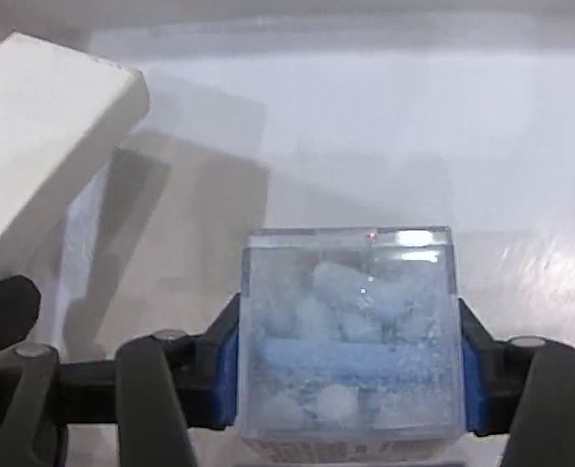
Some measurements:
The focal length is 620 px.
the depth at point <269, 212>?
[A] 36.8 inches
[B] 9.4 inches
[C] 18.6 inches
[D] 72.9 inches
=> B
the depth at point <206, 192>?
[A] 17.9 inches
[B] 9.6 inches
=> B
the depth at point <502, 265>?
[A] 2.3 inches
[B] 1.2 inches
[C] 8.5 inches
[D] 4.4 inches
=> C
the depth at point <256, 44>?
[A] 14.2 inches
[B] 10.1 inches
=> B
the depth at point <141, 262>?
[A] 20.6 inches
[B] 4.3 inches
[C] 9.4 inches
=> C
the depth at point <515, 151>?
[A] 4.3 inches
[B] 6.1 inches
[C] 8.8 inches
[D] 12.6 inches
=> C
